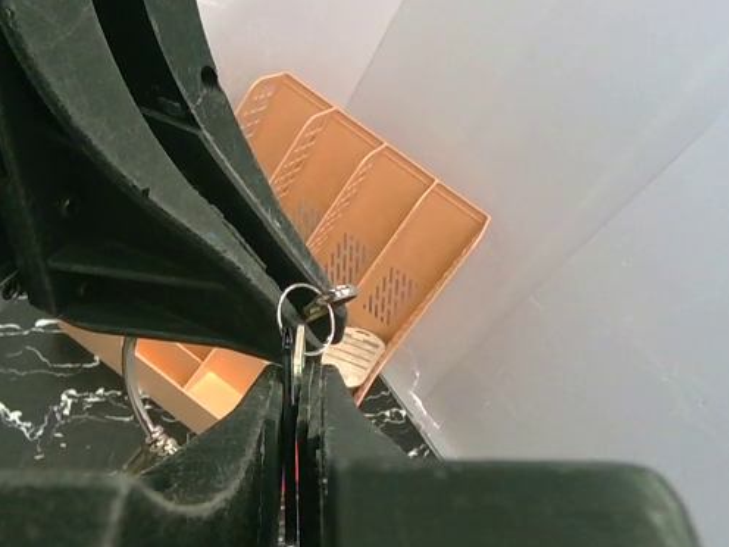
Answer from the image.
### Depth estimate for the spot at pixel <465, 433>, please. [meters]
0.789

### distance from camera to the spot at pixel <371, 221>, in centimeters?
78.3

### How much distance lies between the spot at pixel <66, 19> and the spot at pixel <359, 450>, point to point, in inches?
4.0

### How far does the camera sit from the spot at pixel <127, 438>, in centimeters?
56.0

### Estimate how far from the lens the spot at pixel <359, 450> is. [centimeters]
8.5

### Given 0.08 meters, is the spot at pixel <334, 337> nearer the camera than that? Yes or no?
no

